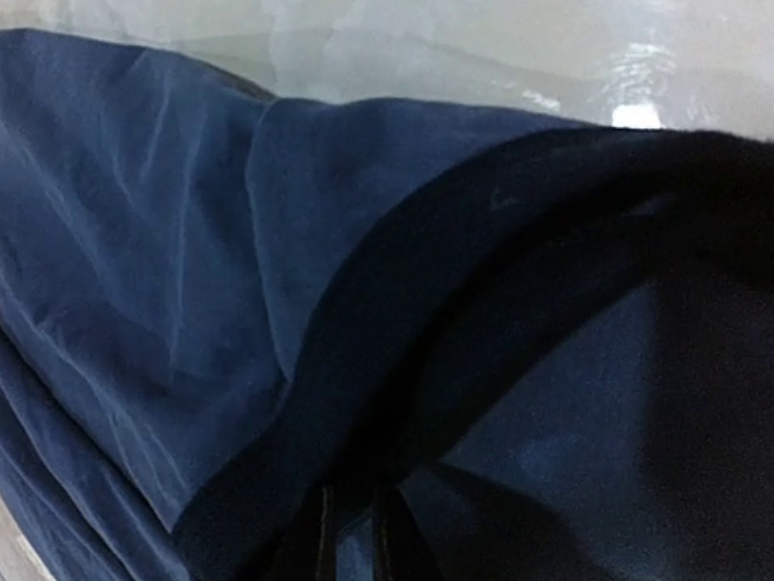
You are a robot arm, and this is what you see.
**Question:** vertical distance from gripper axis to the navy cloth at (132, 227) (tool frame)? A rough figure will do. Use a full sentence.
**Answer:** From the hand camera's perspective, the navy cloth at (132, 227) is offset from the gripper centerline by 21 millimetres up.

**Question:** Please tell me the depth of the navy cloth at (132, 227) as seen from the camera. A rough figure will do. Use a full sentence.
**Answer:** The camera's distance to the navy cloth at (132, 227) comes out to 157 millimetres.

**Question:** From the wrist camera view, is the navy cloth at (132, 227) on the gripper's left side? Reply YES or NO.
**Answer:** YES

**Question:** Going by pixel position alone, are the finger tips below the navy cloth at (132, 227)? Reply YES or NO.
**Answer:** YES.

